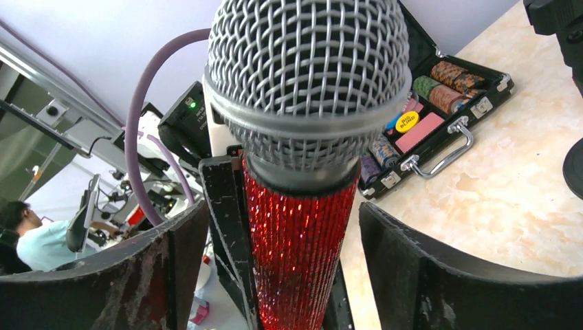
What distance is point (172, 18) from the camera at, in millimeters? About 648mm
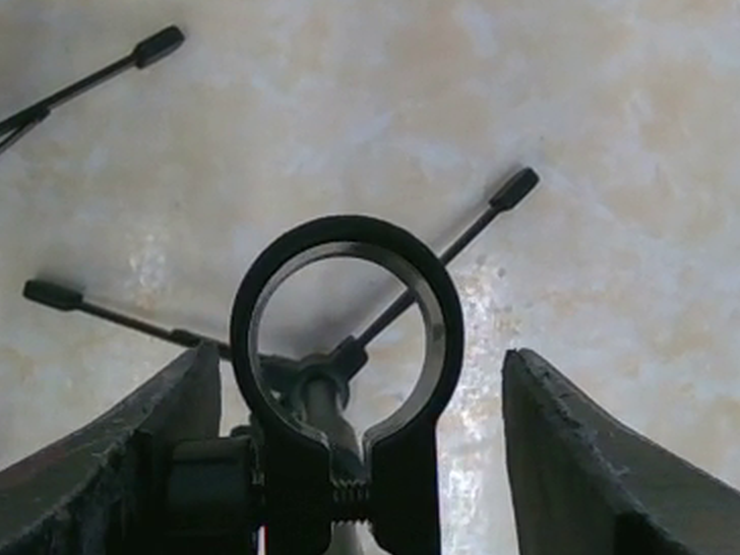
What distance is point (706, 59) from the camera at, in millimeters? About 385mm
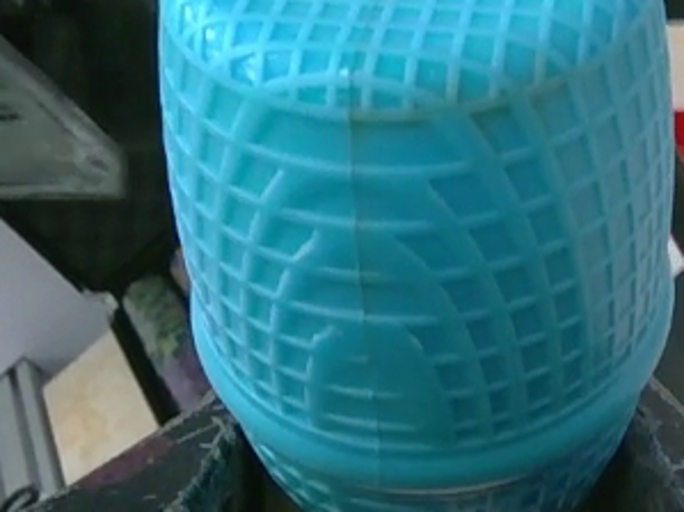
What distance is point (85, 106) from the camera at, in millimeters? About 384mm
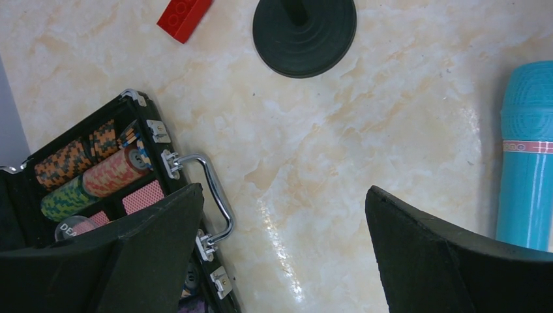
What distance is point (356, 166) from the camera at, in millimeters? About 287mm
